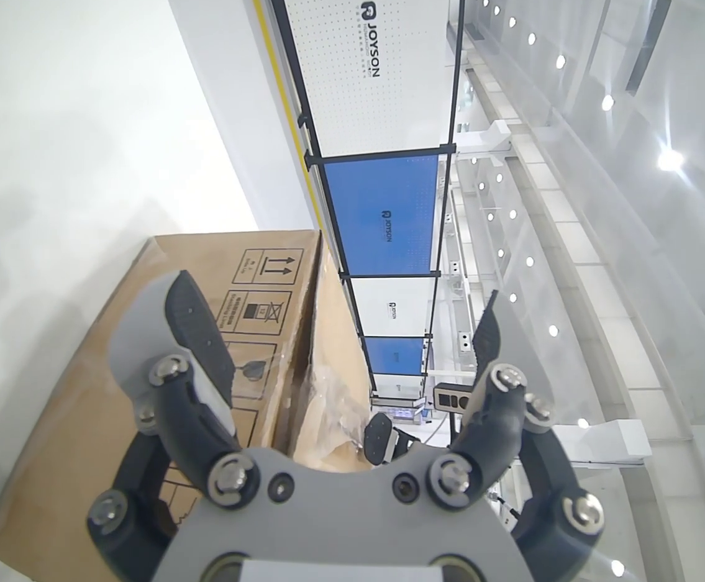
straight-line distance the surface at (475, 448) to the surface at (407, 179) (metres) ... 2.63
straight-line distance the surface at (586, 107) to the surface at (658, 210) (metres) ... 2.86
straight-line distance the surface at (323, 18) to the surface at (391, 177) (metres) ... 1.18
